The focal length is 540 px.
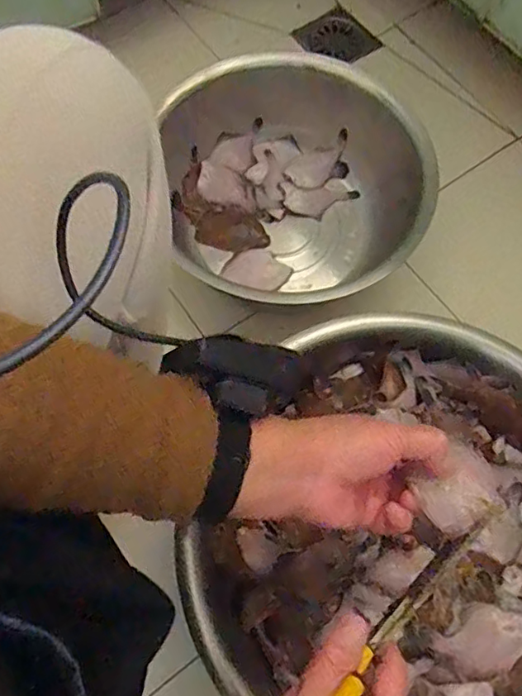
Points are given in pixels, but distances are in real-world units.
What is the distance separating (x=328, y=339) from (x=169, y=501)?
32.2 cm

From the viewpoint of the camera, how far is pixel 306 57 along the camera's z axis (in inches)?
29.27

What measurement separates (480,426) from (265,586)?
11.23 inches

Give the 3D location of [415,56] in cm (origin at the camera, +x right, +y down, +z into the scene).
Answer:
(26.5, -49.9, 92.4)

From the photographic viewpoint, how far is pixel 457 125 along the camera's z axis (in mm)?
884

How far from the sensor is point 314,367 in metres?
0.628

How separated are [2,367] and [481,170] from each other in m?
0.852

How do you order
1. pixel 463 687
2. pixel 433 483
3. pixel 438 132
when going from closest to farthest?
pixel 433 483 → pixel 463 687 → pixel 438 132

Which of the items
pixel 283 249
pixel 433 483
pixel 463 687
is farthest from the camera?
pixel 283 249

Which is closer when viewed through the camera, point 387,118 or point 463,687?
point 463,687

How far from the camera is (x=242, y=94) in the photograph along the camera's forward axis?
2.503 ft

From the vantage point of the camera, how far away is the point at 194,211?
786mm

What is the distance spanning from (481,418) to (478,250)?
1.068 feet

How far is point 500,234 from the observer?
0.819 m

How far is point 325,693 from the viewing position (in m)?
0.292

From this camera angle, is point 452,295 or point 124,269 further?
point 452,295

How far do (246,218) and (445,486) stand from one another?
0.530 metres

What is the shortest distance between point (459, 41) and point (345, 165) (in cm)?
30.9

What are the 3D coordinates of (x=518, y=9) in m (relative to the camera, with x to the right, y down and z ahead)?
(0.359, -0.472, 0.752)

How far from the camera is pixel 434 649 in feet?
1.639

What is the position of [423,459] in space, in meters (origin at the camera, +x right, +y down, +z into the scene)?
(0.106, 0.072, 0.351)

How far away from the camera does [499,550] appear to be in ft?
1.851

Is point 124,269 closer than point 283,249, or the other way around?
point 124,269
